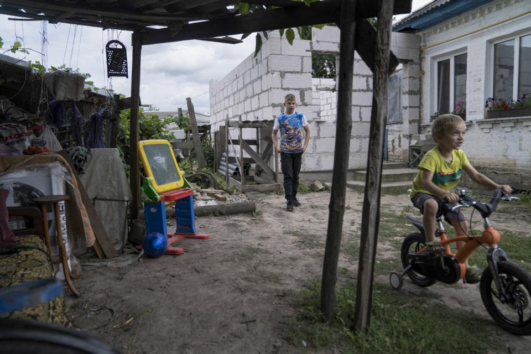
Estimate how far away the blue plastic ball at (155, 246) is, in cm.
419.9
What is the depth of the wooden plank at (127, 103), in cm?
497.3
